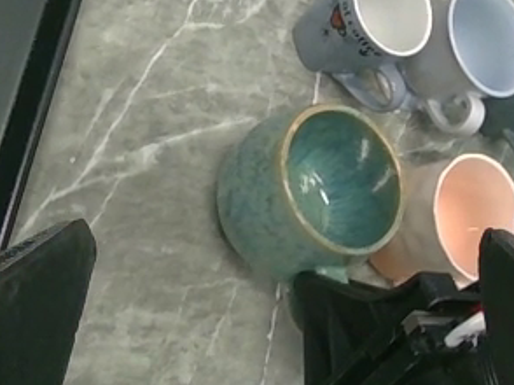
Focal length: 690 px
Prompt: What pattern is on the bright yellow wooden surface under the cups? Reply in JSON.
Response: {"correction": "The surface is not bright yellow wood; it is grey and looks like marble.", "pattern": "pale veins"}

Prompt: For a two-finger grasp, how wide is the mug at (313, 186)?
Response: roughly 116 millimeters

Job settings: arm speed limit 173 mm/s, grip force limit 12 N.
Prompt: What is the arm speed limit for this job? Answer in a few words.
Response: 173 mm/s

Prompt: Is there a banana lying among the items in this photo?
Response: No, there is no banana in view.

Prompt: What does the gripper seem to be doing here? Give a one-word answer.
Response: Grasping

